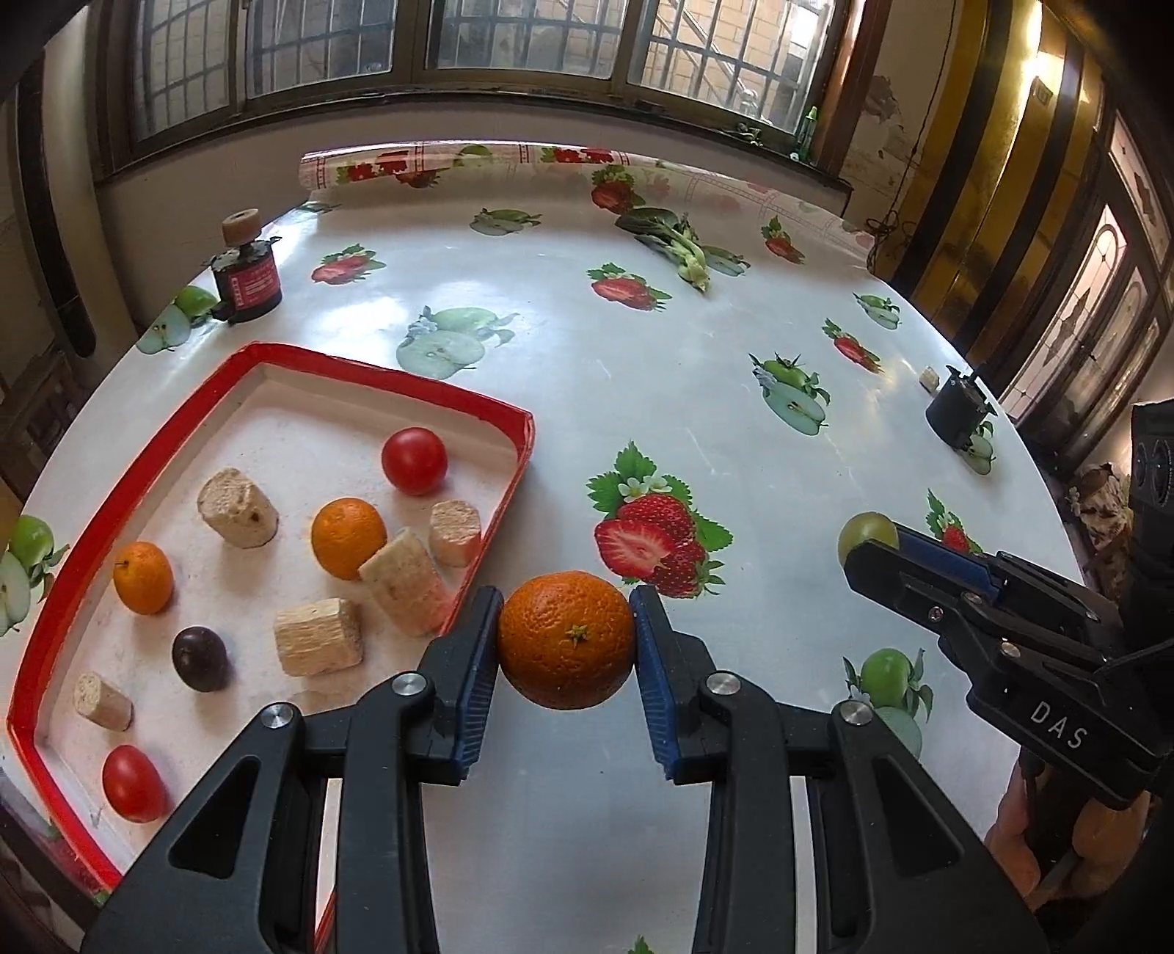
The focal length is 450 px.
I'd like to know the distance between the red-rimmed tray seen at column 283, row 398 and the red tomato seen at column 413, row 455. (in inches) 4.9in
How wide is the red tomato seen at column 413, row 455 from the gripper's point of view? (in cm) 3.1cm
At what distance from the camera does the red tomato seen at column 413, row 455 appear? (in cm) 20.0cm
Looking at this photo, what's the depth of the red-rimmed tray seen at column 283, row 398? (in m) 0.245m
